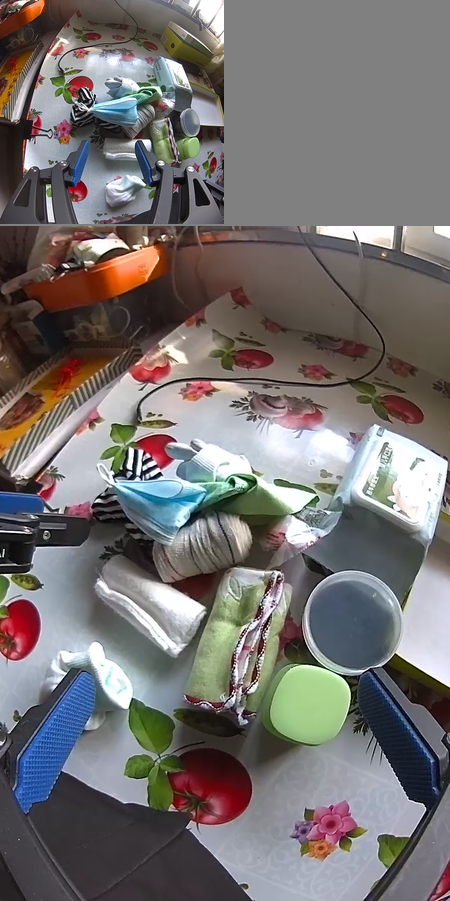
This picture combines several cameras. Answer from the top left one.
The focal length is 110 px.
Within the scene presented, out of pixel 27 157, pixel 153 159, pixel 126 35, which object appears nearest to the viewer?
pixel 153 159

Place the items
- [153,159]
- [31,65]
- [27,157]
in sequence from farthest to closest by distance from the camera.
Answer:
[31,65], [27,157], [153,159]

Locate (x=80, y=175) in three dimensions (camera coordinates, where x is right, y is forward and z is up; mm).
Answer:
(-28, 78, -56)

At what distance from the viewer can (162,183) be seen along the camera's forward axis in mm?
53

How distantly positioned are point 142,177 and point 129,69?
29.7 centimetres

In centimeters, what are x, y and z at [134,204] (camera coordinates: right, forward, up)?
(5.5, 17.8, -22.2)

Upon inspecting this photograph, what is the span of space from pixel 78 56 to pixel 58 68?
7.7cm

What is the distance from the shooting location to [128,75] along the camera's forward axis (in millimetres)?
292

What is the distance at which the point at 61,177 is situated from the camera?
59 mm

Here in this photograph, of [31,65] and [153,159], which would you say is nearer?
[153,159]

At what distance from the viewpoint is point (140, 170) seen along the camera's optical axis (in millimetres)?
211

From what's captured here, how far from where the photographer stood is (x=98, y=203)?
172 mm

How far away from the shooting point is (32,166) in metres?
0.176

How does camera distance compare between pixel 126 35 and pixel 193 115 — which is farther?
pixel 126 35

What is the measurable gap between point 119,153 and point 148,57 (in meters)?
0.340

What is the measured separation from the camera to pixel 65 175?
0.065 meters

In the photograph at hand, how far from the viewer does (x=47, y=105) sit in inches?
9.21

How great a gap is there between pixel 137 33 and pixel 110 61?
28.2 centimetres

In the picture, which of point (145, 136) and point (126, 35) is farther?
point (126, 35)

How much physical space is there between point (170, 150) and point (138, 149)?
5.64 inches

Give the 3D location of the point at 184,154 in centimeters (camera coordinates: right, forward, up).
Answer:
(16.8, 18.9, -9.5)

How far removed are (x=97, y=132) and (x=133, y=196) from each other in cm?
16.7

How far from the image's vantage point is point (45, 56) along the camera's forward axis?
1.031 feet
